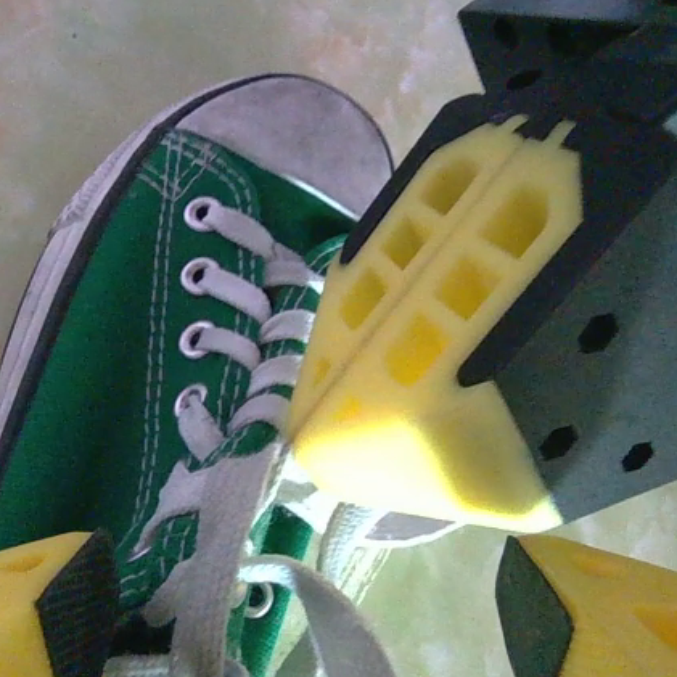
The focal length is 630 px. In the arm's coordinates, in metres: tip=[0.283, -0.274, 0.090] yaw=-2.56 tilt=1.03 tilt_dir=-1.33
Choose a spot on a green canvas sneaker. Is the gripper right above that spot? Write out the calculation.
Green canvas sneaker: pixel (163, 327)
Going straight down, the gripper lands at: (156, 558)
Error right in the picture ≈ -0.014 m
Error up in the picture ≈ 0.048 m
Picture right, in the arm's axes = (cos(yaw), sin(yaw)) = (cos(-2.56), sin(-2.56)) = (-0.836, -0.549)
Picture up, in the arm's axes = (-sin(yaw), cos(yaw)) = (0.549, -0.836)
Move = error right × picture right + error up × picture up = -0.014 × (-0.836, -0.549) + 0.048 × (0.549, -0.836) = (0.038, -0.032) m
New position = tip + move = (0.283, -0.274) + (0.038, -0.032) = (0.321, -0.306) m
Length of the move = √(0.038² + (-0.032)²) = 0.050 m
Lined up (within 0.02 m)? 0.050 ≥ 0.02, so no
